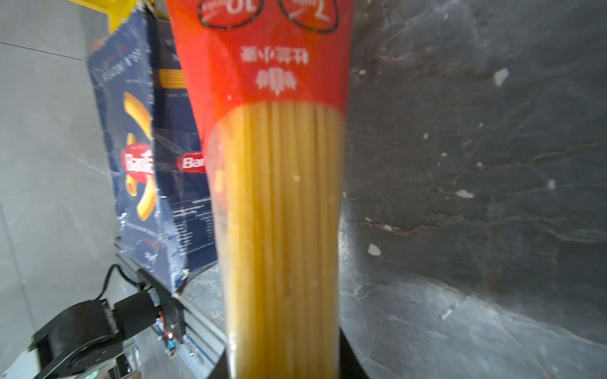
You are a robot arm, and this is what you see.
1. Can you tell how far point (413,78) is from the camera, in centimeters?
Roughly 10.6 cm.
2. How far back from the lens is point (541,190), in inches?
Roughly 3.4 in.
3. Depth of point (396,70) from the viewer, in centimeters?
Roughly 11.0 cm.
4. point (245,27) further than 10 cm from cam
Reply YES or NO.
NO.
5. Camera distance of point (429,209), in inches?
Roughly 4.4 in.
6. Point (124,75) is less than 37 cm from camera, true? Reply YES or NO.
YES.
